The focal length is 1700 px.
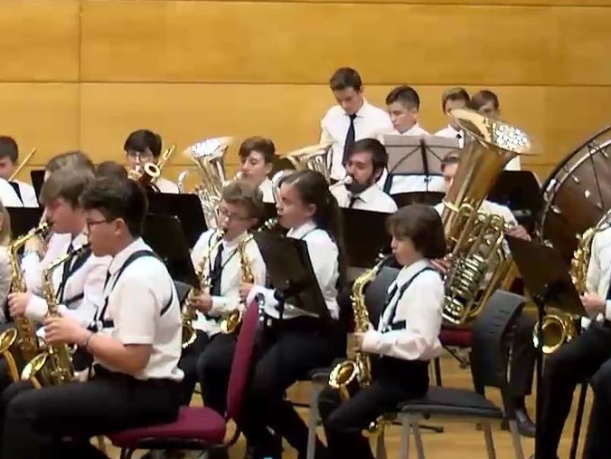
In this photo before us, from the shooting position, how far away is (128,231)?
5.44 m

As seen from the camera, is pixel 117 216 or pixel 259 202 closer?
pixel 117 216

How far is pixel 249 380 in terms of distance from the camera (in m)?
6.32

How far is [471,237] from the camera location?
676cm

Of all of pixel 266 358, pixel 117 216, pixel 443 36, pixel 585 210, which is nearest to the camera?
pixel 117 216

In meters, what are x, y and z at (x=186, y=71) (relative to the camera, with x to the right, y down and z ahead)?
(-0.73, -0.97, 10.44)

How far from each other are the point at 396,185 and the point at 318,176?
2.33m

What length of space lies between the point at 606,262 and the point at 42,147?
4496 mm

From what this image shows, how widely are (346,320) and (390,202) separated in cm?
152

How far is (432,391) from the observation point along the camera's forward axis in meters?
6.07

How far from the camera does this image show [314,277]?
617 cm

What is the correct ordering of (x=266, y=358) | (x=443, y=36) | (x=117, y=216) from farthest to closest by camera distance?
(x=443, y=36) > (x=266, y=358) > (x=117, y=216)

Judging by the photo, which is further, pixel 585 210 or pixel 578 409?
pixel 585 210

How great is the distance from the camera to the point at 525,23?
1104cm

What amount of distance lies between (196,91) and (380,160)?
264cm

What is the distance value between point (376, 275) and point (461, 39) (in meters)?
4.17

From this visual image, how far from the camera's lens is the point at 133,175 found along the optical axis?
8038 millimetres

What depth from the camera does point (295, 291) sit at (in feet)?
20.3

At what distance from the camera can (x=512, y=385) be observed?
7258 millimetres

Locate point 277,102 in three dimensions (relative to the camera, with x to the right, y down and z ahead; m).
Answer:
(-0.17, -0.79, 10.59)

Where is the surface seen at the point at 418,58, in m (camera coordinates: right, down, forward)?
(0.70, -1.08, 10.81)

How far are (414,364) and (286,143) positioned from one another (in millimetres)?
4761
